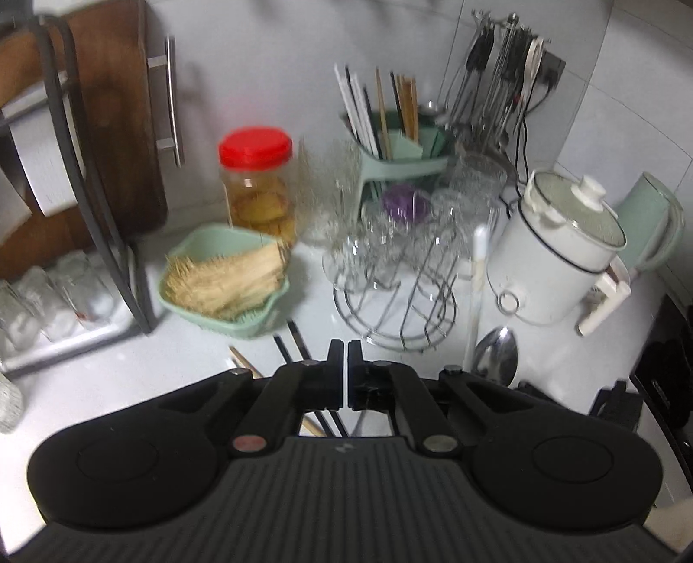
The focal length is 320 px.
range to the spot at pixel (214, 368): 13.1 inches
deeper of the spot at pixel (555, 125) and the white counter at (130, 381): The spot at pixel (555, 125)
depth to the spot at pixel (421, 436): 2.5 inches
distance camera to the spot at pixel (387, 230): 13.9 inches
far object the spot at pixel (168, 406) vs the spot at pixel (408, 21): The spot at pixel (408, 21)
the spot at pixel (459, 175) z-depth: 17.3 inches
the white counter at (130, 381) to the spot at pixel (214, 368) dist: 4.2 inches
